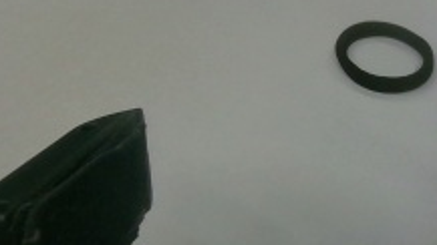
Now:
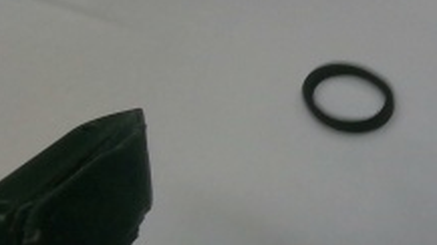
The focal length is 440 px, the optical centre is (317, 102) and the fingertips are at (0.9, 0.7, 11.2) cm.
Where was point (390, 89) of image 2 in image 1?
[428, 50]
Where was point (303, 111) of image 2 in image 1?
[334, 69]
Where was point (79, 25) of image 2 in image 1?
out of view
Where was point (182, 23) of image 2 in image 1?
out of view
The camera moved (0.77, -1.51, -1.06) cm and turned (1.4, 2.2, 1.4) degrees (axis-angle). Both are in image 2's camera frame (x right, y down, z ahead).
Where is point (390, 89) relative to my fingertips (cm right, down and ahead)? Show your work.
In image 1: (428, 50)
Lens distortion: small
Corrected for the turn = (428, 50) rotated by (-1.4, -2.2, -1.4) degrees = (409, 59)
Shift in y = 59 − 89 = -30 px
Pixels from centre = 59 − 102 = -43 px
Depth = (focal length × move down − pixels from centre × move ahead) / shift = (440 × (-1.51) − (-43) × (-1.06)) / (-30) = (-664.4 − 45.58) / (-30) = -709.98 / (-30) = 23.7 cm
Right of the camera = (x − centre x) × depth / focal length = (390 − 317) × 23.7 / 440 = 3.9 cm
Down from the camera = (y − centre y) × depth / focal length = (89 − 102) × 23.7 / 440 = -0.7 cm
Offset = (right, down, depth) − fingertips = (3.9, -0.7, 23.7) − (0.9, 0.7, 11.2) = (3.0, -1.4, 12.5) cm
Would the fingertips close on that exact spot? no
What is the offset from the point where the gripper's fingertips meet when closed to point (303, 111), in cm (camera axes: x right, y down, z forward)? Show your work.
In image 1: (334, 69)
Lens distortion: small
Corrected for the turn = (334, 69) rotated by (-1.4, -2.2, -1.4) degrees = (316, 80)
Shift in y = 80 − 111 = -31 px
Pixels from centre = 80 − 102 = -22 px
Depth = (focal length × move down − pixels from centre × move ahead) / shift = (440 × (-1.51) − (-22) × (-1.06)) / (-31) = (-664.4 − 23.32) / (-31) = -687.72 / (-31) = 22.2 cm
Right of the camera = (x − centre x) × depth / focal length = (303 − 317) × 22.2 / 440 = -0.7 cm
Down from the camera = (y − centre y) × depth / focal length = (111 − 102) × 22.2 / 440 = 0.5 cm
Offset = (right, down, depth) − fingertips = (-0.7, 0.5, 22.2) − (0.9, 0.7, 11.2) = (-1.6, -0.2, 11.0) cm
Would the fingertips close on that exact spot? no
